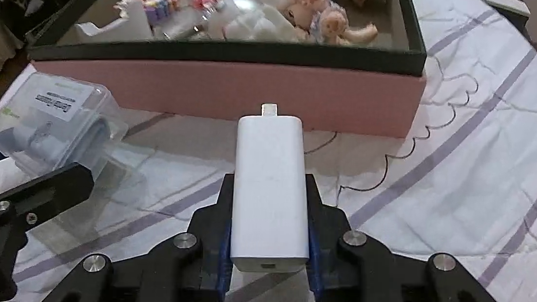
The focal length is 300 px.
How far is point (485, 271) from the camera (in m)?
0.099
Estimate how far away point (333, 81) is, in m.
0.138
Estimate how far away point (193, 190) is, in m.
0.155
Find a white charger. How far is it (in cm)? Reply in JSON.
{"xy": [269, 193], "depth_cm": 9.0}
